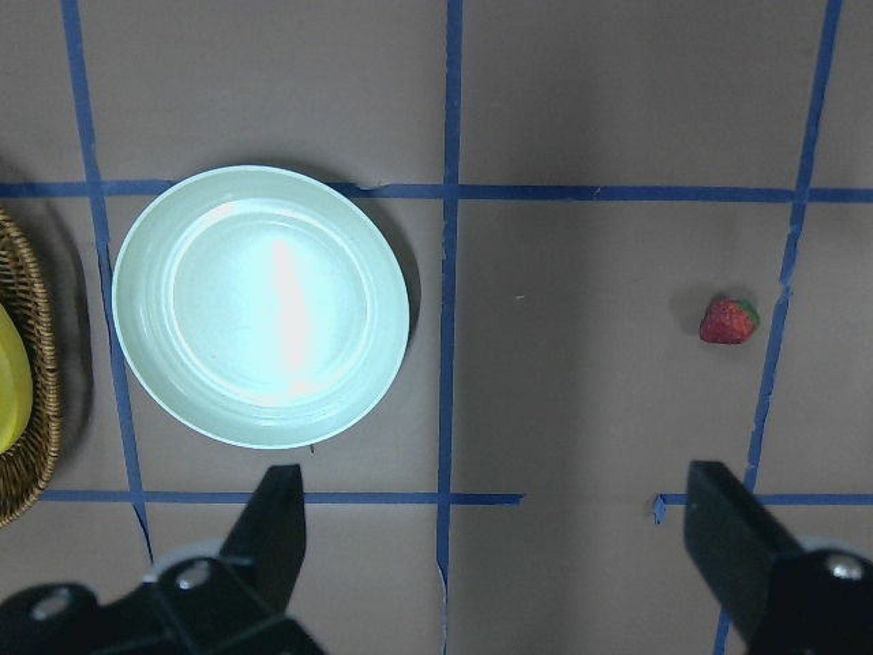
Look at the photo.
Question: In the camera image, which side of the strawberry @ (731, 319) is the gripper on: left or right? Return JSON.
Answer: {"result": "left"}

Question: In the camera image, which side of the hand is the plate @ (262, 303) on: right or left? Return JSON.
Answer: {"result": "left"}

